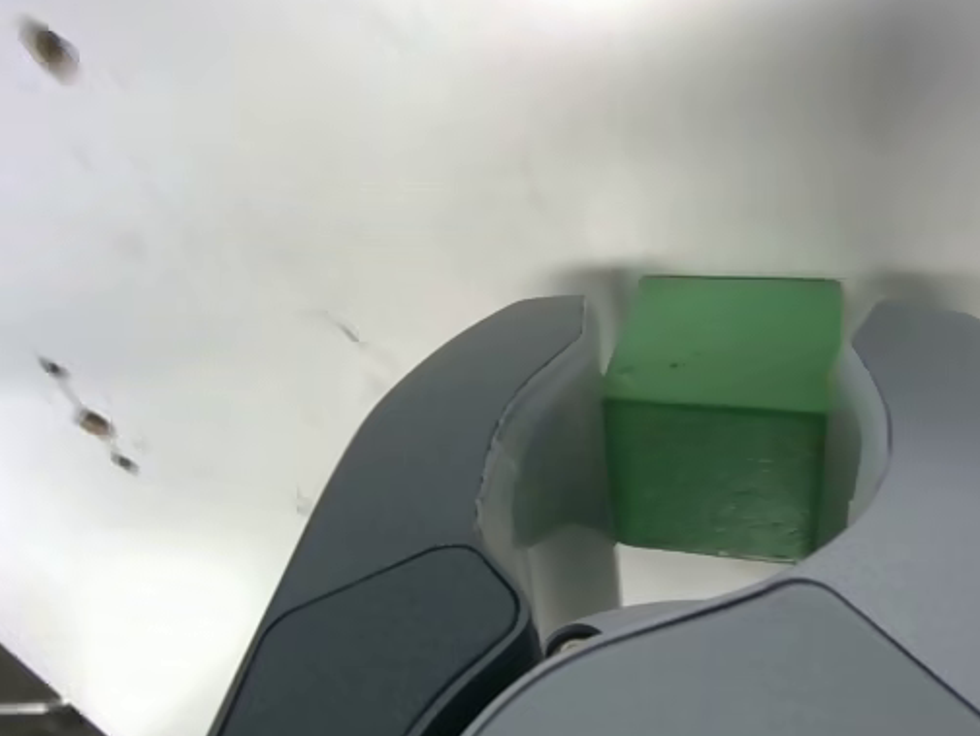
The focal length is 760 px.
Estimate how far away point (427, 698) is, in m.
0.06
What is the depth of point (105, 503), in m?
0.26
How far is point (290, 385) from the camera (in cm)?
20.2
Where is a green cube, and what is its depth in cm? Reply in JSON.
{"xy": [724, 418], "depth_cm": 11.9}
